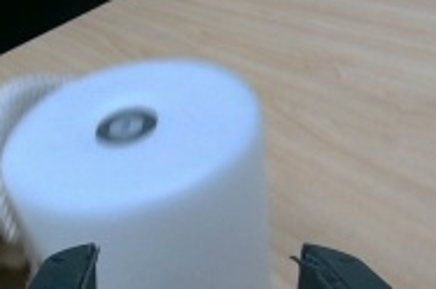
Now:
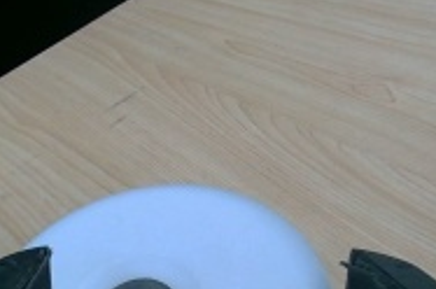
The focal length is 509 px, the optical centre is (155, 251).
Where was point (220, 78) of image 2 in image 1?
[195, 59]
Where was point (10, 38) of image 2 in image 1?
[5, 29]
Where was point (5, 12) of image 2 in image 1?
[2, 5]
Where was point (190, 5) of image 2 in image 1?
[171, 4]
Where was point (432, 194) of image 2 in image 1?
[365, 142]
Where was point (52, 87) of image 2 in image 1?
[45, 64]
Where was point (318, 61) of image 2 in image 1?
[279, 48]
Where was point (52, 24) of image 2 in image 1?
[45, 19]
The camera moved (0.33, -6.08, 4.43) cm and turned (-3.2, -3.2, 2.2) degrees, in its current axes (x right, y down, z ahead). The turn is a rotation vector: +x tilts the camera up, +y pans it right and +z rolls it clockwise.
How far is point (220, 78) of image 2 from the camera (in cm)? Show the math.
Match in image 1: (195, 59)
Lens distortion: small
Corrected for the turn = (195, 59) rotated by (3.2, 3.2, -2.2) degrees = (217, 23)
Disparity in y = 23 - 78 = -55 px
Pixels from centre = 23 - 251 = -228 px
Depth = (focal length · move down - pixels from centre · move ahead) / disparity = (509 · (-6.08) - (-228) · 4.43) / (-55) = (-3094.72 - (-1010.04)) / (-55) = -2084.68 / (-55) = 37.9 cm
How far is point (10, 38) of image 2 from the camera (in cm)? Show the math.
Match in image 1: (5, 29)
Lens distortion: small
Corrected for the turn = (5, 29) rotated by (3.2, 3.2, -2.2) degrees = (23, 4)
Disparity in y = 4 - 38 = -34 px
Pixels from centre = 4 - 251 = -247 px
Depth = (focal length · move down - pixels from centre · move ahead) / disparity = (509 · (-6.08) - (-247) · 4.43) / (-34) = (-3094.72 - (-1094.21)) / (-34) = -2000.51 / (-34) = 58.8 cm
